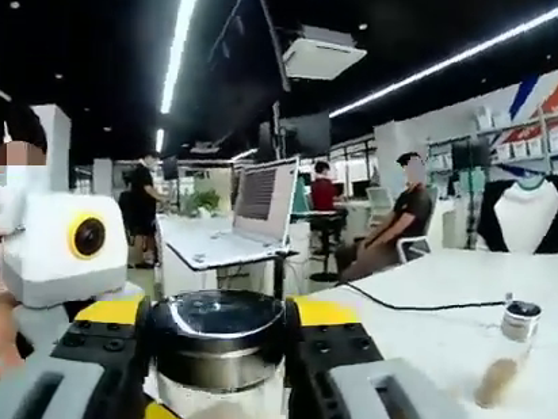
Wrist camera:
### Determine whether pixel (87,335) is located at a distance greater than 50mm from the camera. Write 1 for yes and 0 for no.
1

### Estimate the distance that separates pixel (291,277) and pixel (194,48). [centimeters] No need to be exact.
I get 297cm.

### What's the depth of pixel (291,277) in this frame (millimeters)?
2272mm, roughly.

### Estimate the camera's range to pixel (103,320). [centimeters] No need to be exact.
I'd estimate 8cm.

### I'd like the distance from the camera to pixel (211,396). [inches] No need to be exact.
Depth: 3in.

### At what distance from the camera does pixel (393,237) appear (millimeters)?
It's 1975mm away.

